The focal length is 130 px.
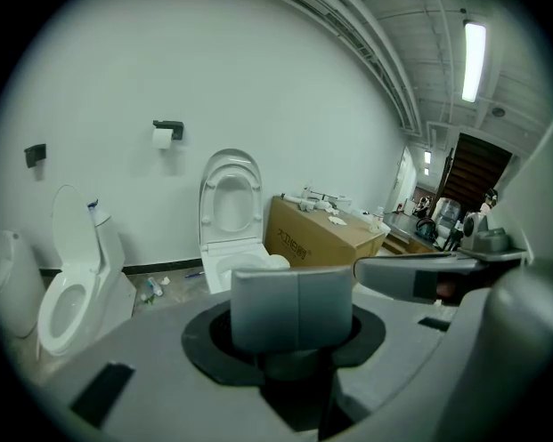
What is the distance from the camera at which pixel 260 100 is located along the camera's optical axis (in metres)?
0.777

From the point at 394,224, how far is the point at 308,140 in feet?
10.508

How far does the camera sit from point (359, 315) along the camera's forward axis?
6.2cm

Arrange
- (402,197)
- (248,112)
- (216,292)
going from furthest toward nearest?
(402,197)
(248,112)
(216,292)

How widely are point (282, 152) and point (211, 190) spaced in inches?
27.55

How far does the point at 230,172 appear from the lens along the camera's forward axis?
661mm

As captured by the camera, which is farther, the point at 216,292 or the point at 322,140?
the point at 322,140

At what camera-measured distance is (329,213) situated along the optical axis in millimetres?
1045

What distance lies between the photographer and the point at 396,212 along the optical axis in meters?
3.881

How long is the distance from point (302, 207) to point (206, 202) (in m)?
0.667

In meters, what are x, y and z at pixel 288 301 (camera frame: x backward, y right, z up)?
(-0.060, 0.006, -0.040)

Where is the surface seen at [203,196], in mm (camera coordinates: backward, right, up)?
(-633, -371, 122)

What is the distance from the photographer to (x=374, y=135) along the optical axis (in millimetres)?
1610

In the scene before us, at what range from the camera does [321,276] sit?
0.064 meters

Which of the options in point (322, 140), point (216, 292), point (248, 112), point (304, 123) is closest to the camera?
point (216, 292)

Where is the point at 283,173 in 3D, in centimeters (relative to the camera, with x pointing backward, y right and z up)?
(-114.2, 6.1, 41.6)

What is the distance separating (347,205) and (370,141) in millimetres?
1165

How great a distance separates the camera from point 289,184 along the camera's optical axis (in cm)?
122.4

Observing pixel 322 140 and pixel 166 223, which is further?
pixel 322 140

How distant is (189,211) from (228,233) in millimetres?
403

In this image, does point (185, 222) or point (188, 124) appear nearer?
point (188, 124)

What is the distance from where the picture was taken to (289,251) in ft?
3.274

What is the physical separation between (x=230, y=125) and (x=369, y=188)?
2396 mm
